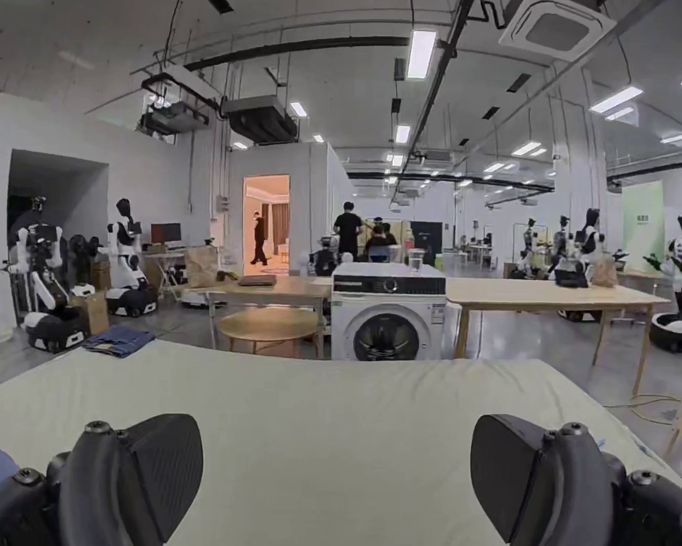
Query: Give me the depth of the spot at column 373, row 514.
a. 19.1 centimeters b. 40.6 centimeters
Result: b
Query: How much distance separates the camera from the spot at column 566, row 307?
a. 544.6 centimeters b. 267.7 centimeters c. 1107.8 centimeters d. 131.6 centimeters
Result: d
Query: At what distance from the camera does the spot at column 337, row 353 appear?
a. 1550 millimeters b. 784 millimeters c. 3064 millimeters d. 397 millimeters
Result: a
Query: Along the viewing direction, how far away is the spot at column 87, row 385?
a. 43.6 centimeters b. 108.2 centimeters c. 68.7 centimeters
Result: c
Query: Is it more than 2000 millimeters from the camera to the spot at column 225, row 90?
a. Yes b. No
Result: a
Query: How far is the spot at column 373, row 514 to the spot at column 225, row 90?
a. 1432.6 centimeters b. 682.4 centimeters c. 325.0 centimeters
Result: b
